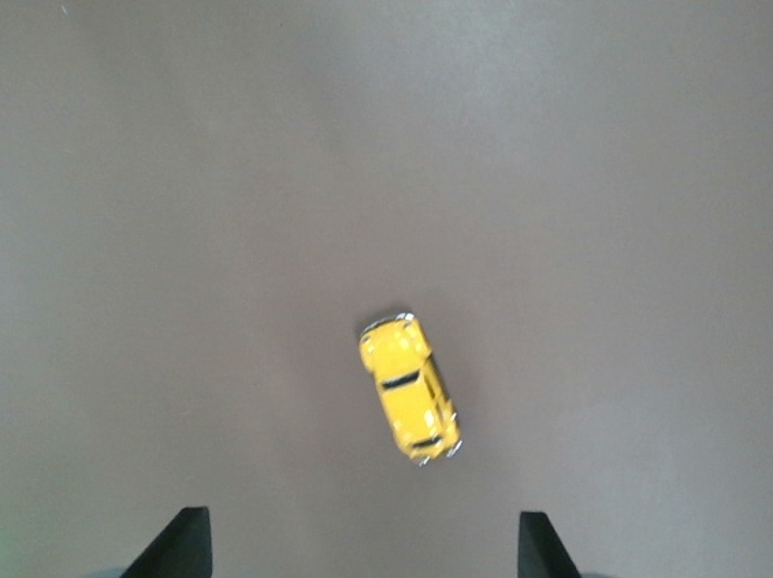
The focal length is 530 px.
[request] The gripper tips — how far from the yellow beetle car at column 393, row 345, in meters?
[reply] about 0.213 m
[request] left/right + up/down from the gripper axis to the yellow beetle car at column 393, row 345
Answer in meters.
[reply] right: 0.005 m, then up: 0.025 m
